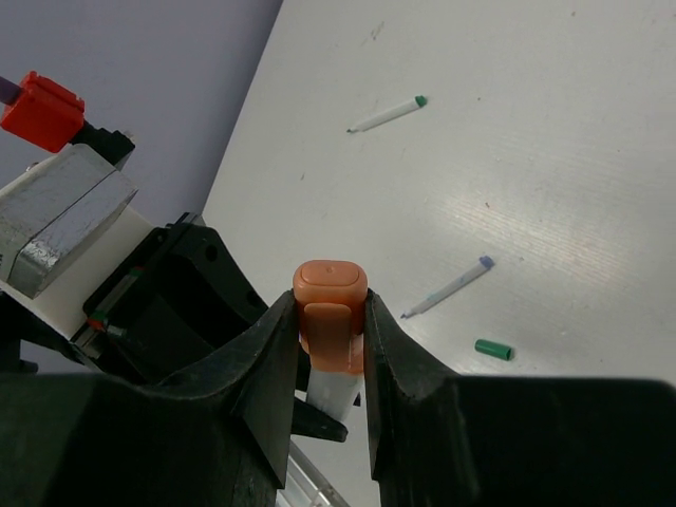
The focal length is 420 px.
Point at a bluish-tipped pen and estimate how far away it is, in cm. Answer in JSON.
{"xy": [448, 288], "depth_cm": 41.6}
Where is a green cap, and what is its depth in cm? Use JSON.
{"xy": [493, 350], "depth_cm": 37.9}
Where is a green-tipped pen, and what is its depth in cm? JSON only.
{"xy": [386, 114], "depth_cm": 50.7}
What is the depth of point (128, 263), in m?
0.179
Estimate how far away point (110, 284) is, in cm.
17.3
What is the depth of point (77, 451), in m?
0.033
